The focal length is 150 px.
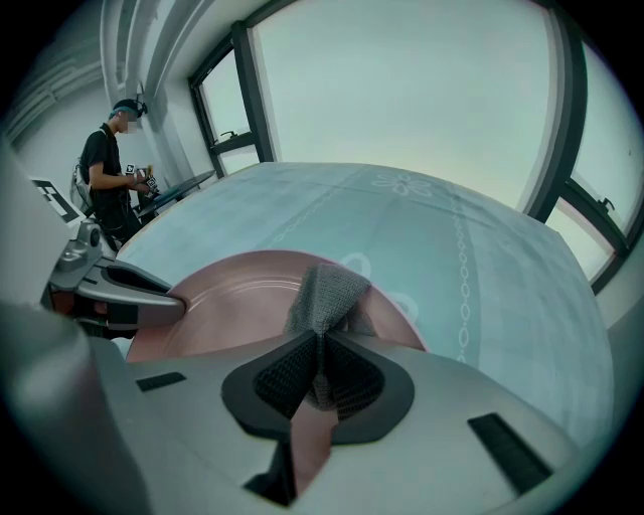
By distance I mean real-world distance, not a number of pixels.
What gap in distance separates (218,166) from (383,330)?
84.23 inches

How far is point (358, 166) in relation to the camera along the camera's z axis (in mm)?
439

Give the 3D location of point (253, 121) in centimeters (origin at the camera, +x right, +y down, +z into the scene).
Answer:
(-47.5, -94.2, 79.8)

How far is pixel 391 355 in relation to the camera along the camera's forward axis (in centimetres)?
6.6

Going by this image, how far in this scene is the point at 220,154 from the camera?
1.333 metres

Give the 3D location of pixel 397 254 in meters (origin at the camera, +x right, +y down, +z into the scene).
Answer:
(0.093, -0.001, 0.173)

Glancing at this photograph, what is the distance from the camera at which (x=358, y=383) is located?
0.068m

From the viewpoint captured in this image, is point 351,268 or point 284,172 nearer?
point 351,268

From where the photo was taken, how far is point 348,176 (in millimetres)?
376

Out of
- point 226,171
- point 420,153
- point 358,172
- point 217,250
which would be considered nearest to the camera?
point 217,250

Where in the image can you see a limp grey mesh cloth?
(324,293)

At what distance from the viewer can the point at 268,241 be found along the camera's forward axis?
21.5 centimetres

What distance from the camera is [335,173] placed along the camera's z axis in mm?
404

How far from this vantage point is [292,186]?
0.361m

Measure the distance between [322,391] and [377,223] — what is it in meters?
0.216

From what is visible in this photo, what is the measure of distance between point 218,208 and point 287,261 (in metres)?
0.317

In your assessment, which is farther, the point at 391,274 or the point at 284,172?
the point at 284,172

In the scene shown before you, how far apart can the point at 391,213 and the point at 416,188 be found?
14.7 centimetres
